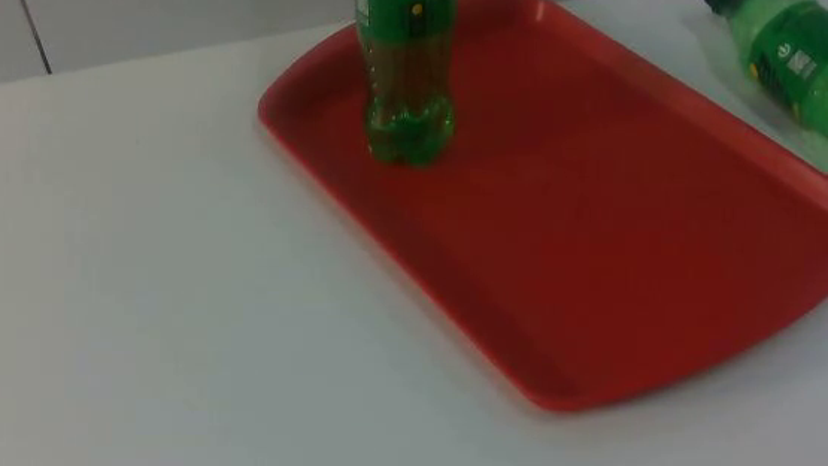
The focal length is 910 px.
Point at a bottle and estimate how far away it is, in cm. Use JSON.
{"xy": [405, 29], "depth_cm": 53.3}
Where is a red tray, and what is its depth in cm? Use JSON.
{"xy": [613, 235], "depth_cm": 56.3}
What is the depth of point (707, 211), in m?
0.572
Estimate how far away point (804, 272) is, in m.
0.535
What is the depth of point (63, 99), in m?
0.692
